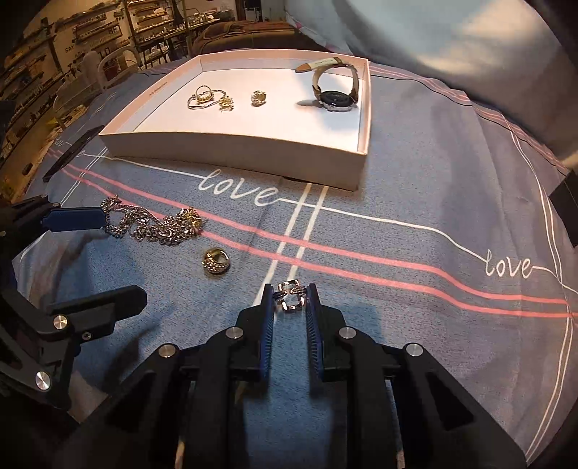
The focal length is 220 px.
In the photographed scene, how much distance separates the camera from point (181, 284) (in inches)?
5.14

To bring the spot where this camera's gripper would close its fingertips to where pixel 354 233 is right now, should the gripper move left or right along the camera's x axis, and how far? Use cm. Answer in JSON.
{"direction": "right", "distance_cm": 4.4}

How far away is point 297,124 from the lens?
205mm

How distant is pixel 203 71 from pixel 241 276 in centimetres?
40.0

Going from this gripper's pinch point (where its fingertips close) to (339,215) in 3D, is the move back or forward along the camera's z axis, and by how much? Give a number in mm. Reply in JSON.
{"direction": "forward", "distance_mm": 26}

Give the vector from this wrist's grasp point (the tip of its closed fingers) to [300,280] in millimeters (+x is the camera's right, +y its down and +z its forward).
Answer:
(6, -7, 5)

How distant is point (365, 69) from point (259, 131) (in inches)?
7.64

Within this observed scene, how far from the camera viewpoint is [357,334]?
0.076 metres

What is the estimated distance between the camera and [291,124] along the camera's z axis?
0.205m

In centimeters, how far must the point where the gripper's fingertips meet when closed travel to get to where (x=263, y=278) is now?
2.0

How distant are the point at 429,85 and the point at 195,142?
1.189 feet

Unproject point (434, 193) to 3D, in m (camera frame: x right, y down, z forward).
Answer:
(0.124, -0.033, 0.157)

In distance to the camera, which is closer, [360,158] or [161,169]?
[360,158]

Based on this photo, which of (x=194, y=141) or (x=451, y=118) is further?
(x=451, y=118)

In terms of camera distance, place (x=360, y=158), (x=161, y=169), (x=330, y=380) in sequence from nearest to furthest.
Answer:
(x=330, y=380)
(x=360, y=158)
(x=161, y=169)

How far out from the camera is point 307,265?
13.9 centimetres

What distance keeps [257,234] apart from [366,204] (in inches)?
3.25

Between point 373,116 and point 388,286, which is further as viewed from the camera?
point 373,116

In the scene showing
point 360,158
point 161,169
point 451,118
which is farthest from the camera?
point 451,118

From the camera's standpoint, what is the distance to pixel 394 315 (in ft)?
0.375

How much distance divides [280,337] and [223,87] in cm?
32.1

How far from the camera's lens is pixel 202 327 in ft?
0.375

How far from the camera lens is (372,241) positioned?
142mm

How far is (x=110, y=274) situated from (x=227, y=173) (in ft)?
0.419

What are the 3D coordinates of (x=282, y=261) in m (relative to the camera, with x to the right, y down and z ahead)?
(-0.003, 0.018, 0.141)

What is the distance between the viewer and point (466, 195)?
0.156 m

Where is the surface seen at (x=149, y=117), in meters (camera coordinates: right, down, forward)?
(-0.201, -0.168, 0.244)
